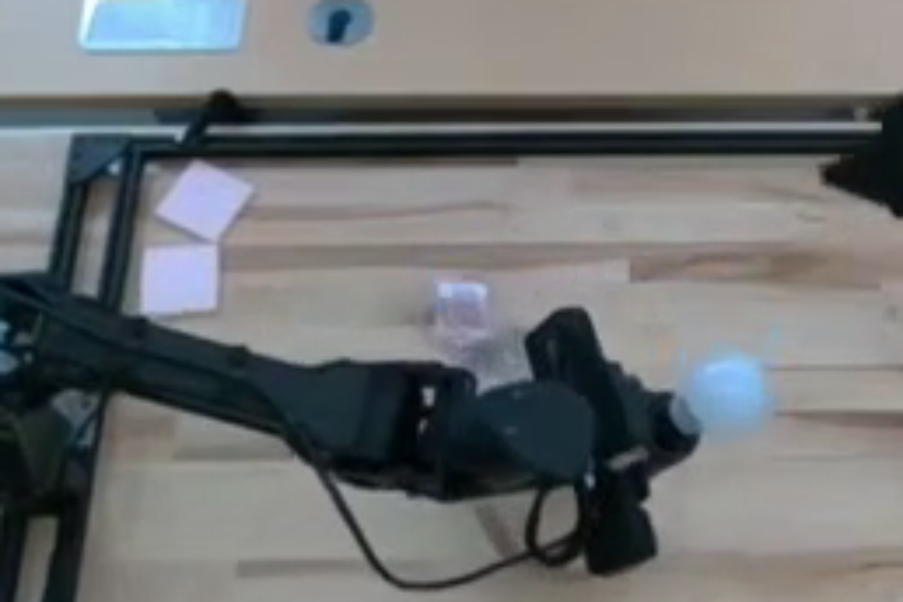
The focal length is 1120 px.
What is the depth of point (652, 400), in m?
0.833
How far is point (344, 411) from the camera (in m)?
0.690
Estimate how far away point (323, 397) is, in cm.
69.0
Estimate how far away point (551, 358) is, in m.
0.807
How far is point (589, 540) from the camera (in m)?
0.777
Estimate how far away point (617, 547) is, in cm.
75.0
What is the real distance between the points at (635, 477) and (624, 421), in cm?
7.9
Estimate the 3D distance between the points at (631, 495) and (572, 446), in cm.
12.4
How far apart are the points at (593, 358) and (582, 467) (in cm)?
7.5
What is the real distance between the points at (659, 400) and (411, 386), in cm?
21.7
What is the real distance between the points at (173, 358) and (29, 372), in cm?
8.3
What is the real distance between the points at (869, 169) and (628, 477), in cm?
27.5
